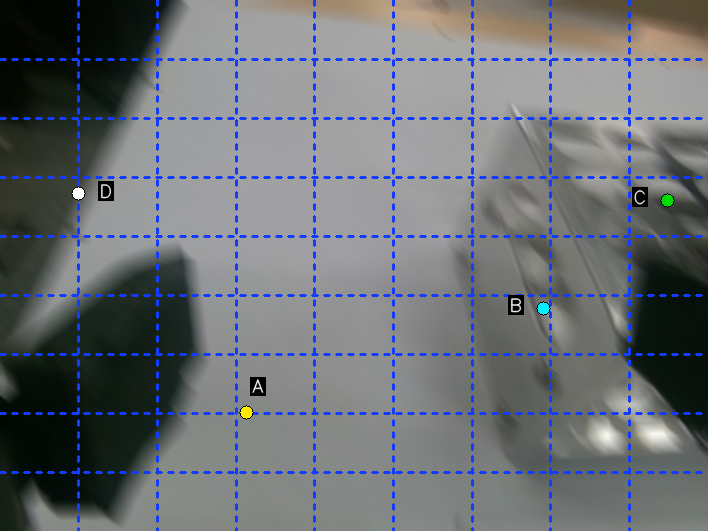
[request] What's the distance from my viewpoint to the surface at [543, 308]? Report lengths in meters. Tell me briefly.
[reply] About 0.152m from the camera.
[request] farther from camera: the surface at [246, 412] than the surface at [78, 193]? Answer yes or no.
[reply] No.
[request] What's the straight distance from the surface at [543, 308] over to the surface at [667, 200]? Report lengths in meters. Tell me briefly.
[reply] Close to 0.052m.
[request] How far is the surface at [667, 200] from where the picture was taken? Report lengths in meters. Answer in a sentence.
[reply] The camera is 0.149m from the surface at [667, 200].
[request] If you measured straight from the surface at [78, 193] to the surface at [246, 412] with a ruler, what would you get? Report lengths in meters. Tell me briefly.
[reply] approx 1.188m
